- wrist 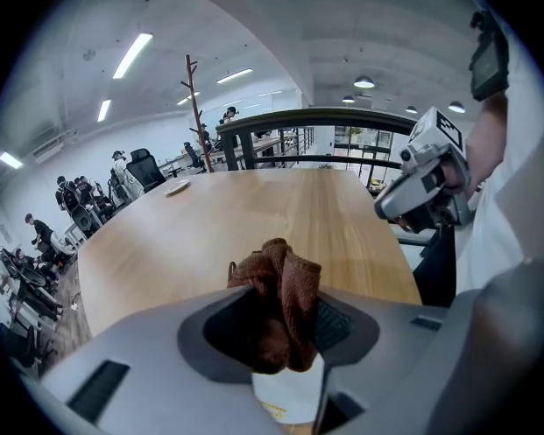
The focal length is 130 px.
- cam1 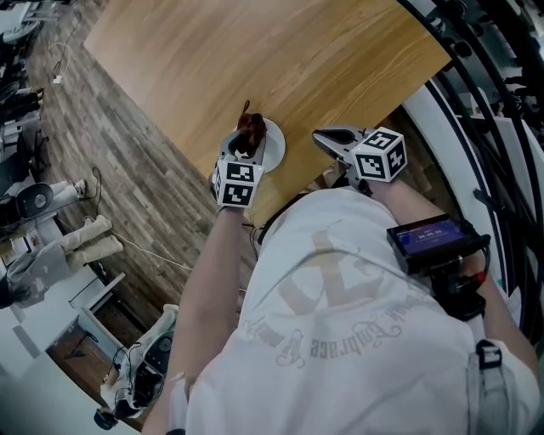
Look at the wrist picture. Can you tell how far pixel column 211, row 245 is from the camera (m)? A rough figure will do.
Approx. 0.26 m.
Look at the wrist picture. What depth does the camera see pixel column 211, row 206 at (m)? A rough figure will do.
Approx. 0.39 m.
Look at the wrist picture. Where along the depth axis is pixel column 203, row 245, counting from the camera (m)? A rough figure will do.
Approx. 0.26 m.
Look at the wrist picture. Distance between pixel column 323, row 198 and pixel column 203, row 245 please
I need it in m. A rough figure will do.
Approx. 0.31 m.
